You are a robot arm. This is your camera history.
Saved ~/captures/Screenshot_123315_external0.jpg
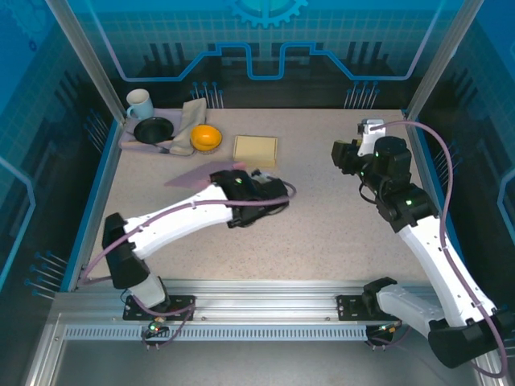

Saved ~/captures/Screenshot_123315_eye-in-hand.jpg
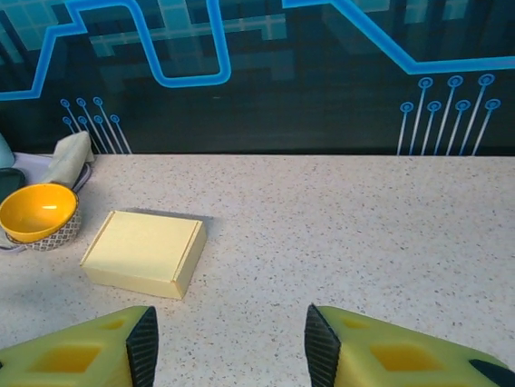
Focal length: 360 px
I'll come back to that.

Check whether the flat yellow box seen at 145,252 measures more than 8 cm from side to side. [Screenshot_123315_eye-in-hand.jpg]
yep

